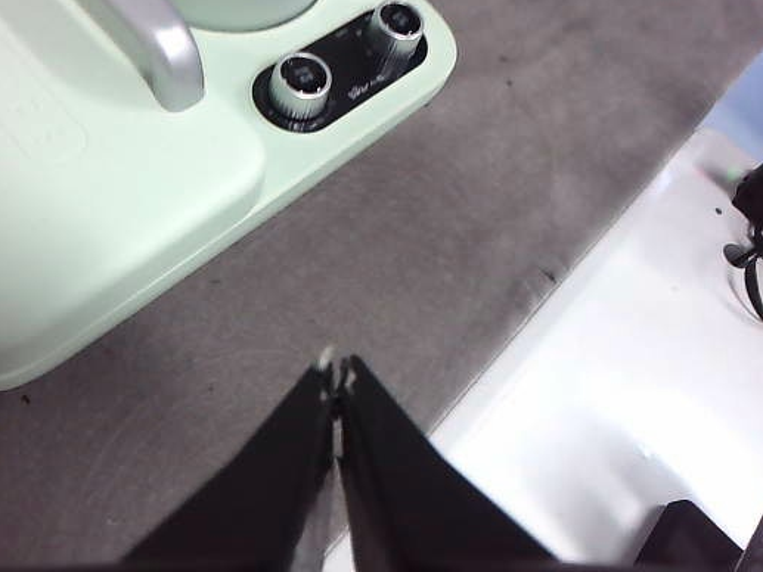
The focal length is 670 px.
Let's figure out how wide the knob at pixel (301, 78) is. (Unit: mm) Answer in a sentence.
The real width of the knob at pixel (301, 78) is roughly 32 mm.
the depth at the knob at pixel (301, 78) in mm? Answer in a sentence.
The knob at pixel (301, 78) sits 374 mm from the camera.
